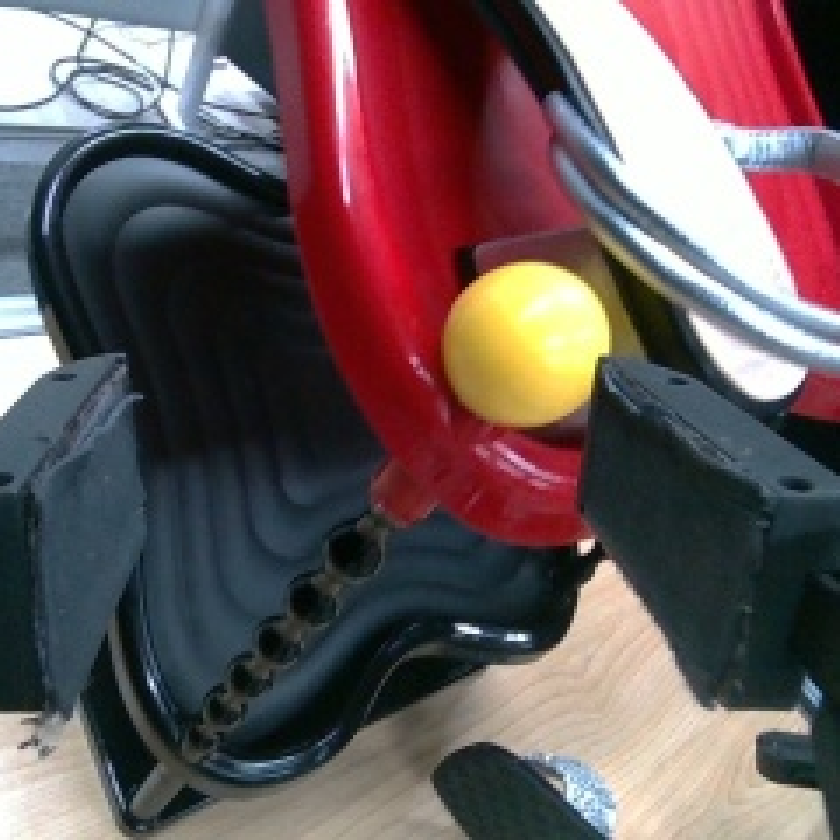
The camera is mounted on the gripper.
the yellow ball near (530, 320) est. width (centimetres):
3.0
the yellow ball near (530, 320) camera range (centimetres):
13.8
